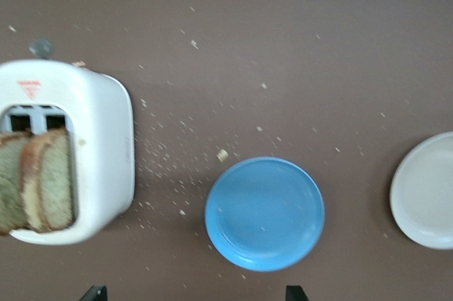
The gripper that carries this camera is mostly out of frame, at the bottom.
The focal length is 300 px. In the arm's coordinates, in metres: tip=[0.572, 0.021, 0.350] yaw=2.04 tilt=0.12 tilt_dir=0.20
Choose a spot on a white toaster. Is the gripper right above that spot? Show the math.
White toaster: at (37, 96)
Where the gripper would land: (217, 172)
Error right in the picture ≈ -0.195 m
Error up in the picture ≈ 0.120 m
Picture right, in the arm's axes = (cos(yaw), sin(yaw)) = (cos(2.04), sin(2.04)) = (-0.452, 0.892)
Picture up, in the arm's axes = (-sin(yaw), cos(yaw)) = (-0.892, -0.452)
Move = error right * picture right + error up * picture up = -0.195 * (-0.452, 0.892) + 0.120 * (-0.892, -0.452) = (-0.019, -0.228) m
Goal = tip + move = (0.572, 0.021) + (-0.019, -0.228) = (0.553, -0.207) m
Distance to move = sqrt((-0.019)^2 + (-0.228)^2) = 0.229 m
Lined up (within 0.02 m)? 0.229 >= 0.02, so no
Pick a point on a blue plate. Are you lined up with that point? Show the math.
Blue plate: at (265, 209)
Where the gripper would land: (217, 172)
Error right in the picture ≈ 0.081 m
Error up in the picture ≈ -0.065 m
Picture right, in the arm's axes = (cos(yaw), sin(yaw)) = (cos(2.04), sin(2.04)) = (-0.452, 0.892)
Picture up, in the arm's axes = (-sin(yaw), cos(yaw)) = (-0.892, -0.452)
Move = error right * picture right + error up * picture up = 0.081 * (-0.452, 0.892) + (-0.065) * (-0.892, -0.452) = (0.021, 0.102) m
Goal = tip + move = (0.572, 0.021) + (0.021, 0.102) = (0.593, 0.123) m
Distance to move = sqrt(0.021^2 + 0.102^2) = 0.104 m
Lined up (within 0.02 m)? 0.104 >= 0.02, so no
